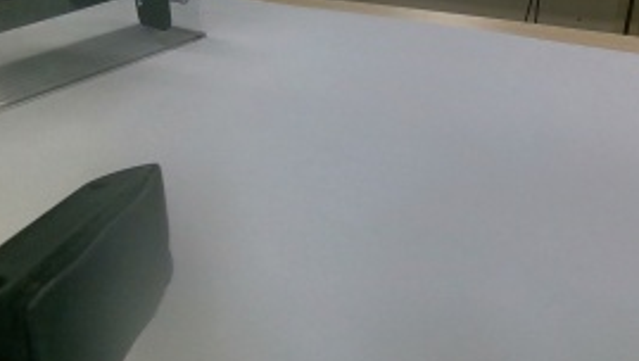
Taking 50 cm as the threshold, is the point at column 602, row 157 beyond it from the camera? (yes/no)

no

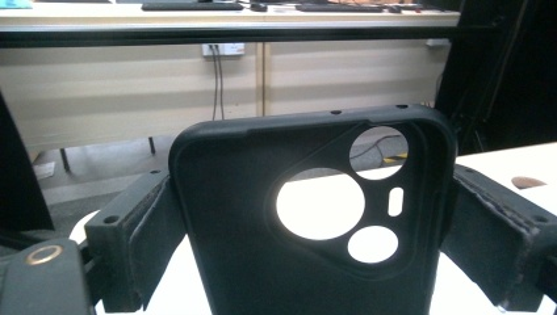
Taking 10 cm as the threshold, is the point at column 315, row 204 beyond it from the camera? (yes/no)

yes

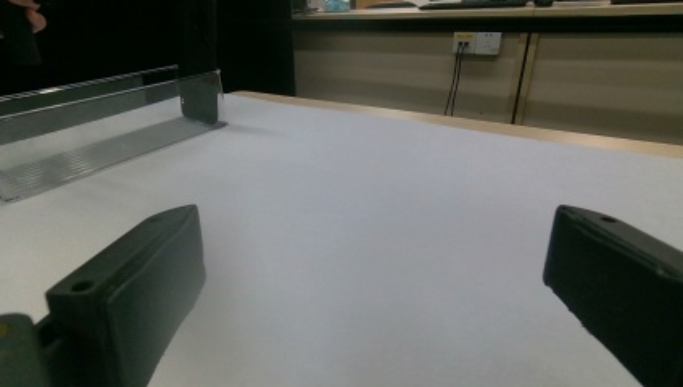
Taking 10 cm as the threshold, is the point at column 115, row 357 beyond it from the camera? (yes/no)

no

